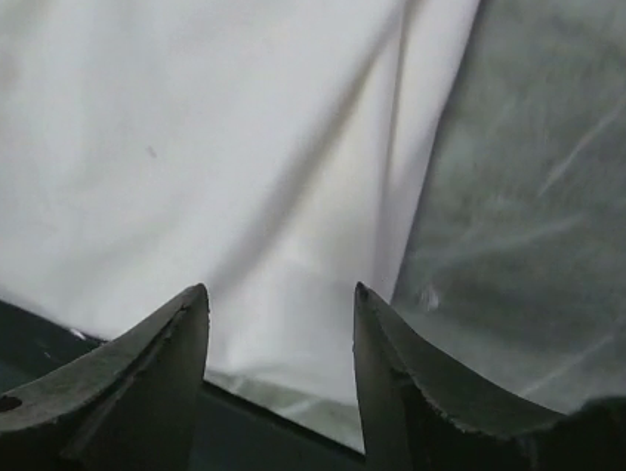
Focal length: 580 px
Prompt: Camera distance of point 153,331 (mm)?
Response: 109 mm.

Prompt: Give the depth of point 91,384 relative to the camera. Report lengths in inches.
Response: 3.3 in.

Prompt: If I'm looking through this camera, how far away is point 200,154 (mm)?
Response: 198 mm.

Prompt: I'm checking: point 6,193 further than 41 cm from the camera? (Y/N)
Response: N.

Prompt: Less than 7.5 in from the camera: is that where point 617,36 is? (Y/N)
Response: Y.

